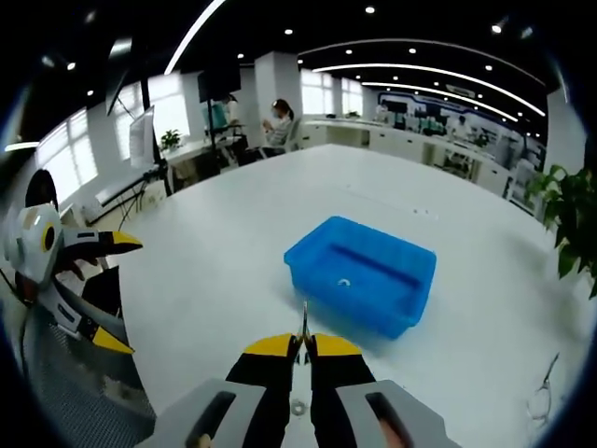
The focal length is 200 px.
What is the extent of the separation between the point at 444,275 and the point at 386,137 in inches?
98.25

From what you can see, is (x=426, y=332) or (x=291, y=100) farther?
(x=291, y=100)

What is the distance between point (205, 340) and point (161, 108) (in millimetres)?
4517

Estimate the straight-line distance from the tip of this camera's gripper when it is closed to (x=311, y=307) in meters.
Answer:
0.103

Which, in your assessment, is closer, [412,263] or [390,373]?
[390,373]

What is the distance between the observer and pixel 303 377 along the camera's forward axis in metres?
0.157

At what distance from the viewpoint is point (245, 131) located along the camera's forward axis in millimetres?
3913

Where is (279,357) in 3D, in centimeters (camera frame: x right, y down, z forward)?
(-0.9, 5.1, 7.4)

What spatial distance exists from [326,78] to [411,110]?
257.9cm

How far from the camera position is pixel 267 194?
0.499m

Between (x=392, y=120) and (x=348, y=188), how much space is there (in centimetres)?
530.6

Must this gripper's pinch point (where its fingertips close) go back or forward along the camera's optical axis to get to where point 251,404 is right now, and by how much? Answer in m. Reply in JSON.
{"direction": "back", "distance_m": 0.082}

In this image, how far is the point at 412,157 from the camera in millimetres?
2011

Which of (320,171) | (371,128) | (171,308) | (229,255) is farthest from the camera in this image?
(371,128)

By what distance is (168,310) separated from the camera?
0.718 ft

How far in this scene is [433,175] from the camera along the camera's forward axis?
0.637 m

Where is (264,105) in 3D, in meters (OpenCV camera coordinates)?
(-0.745, -2.735, 3.343)

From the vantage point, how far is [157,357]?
0.160 metres

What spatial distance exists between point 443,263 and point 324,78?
616.2 cm

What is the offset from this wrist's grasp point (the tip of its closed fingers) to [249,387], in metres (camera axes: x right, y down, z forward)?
(-0.021, -0.012, -0.075)

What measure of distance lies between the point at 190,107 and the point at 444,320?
4.832 metres

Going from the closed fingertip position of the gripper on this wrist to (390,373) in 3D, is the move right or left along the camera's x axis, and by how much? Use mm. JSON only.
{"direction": "right", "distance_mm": 86}

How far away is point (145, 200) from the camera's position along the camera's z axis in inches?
18.91

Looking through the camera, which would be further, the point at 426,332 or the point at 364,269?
the point at 364,269

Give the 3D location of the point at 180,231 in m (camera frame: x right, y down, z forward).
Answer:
(-0.268, -0.018, 0.382)

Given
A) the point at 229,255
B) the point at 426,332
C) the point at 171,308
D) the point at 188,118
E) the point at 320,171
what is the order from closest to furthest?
the point at 426,332, the point at 171,308, the point at 229,255, the point at 320,171, the point at 188,118

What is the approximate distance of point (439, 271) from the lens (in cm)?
25.1
